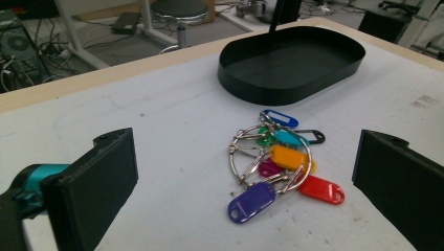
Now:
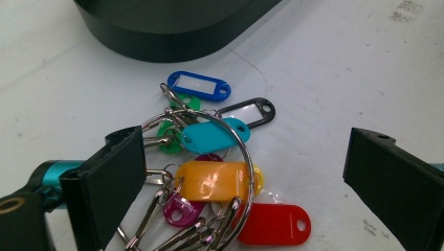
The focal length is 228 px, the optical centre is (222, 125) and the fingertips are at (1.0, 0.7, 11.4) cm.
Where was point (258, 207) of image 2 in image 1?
[311, 177]
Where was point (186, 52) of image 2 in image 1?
[273, 100]
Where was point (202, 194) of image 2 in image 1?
[282, 161]
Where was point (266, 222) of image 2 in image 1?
[316, 185]
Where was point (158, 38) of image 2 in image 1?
[259, 89]
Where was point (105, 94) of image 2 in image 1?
[227, 113]
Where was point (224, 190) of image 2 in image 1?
[294, 162]
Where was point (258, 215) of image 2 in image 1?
[311, 181]
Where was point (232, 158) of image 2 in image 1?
[299, 150]
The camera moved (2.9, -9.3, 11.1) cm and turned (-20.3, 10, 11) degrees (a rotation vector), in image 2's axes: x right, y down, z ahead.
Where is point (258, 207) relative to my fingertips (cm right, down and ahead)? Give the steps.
Same point in image 1: (311, 177)
Lens distortion: small
Without the rotation = (311, 177) rotated by (20.3, -10, -11) degrees = (267, 82)
Shift in y = 82 - 207 = -125 px
Pixels from centre = 82 - 125 = -43 px
Depth = (focal length × move down - pixels from centre × move ahead) / shift = (228 × (-9.3) - (-43) × 11.1) / (-125) = (-2120.4 - (-477.3)) / (-125) = -1643.1 / (-125) = 13.1 cm
Right of the camera = (x - centre x) × depth / focal length = (258 - 222) × 13.1 / 228 = 2.1 cm
Down from the camera = (y - centre y) × depth / focal length = (207 - 125) × 13.1 / 228 = 4.7 cm
Offset = (right, down, depth) - fingertips = (2.1, 4.7, 13.1) - (1.0, 0.7, 11.4) = (1.1, 4.0, 1.7) cm
Would closing now pinch that exact spot? no
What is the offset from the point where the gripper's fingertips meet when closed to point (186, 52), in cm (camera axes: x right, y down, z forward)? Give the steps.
Same point in image 1: (273, 100)
Lens distortion: small
Without the rotation = (273, 100) rotated by (20.3, -10, -11) degrees = (221, 6)
Shift in y = 6 - 52 = -46 px
Pixels from centre = 6 - 125 = -119 px
Depth = (focal length × move down - pixels from centre × move ahead) / shift = (228 × (-9.3) - (-119) × 11.1) / (-46) = (-2120.4 - (-1320.9)) / (-46) = -799.5 / (-46) = 17.4 cm
Right of the camera = (x - centre x) × depth / focal length = (186 - 222) × 17.4 / 228 = -2.7 cm
Down from the camera = (y - centre y) × depth / focal length = (52 - 125) × 17.4 / 228 = -5.6 cm
Offset = (right, down, depth) - fingertips = (-2.7, -5.6, 17.4) - (1.0, 0.7, 11.4) = (-3.7, -6.3, 6.0) cm
Would closing now pinch that exact spot? no
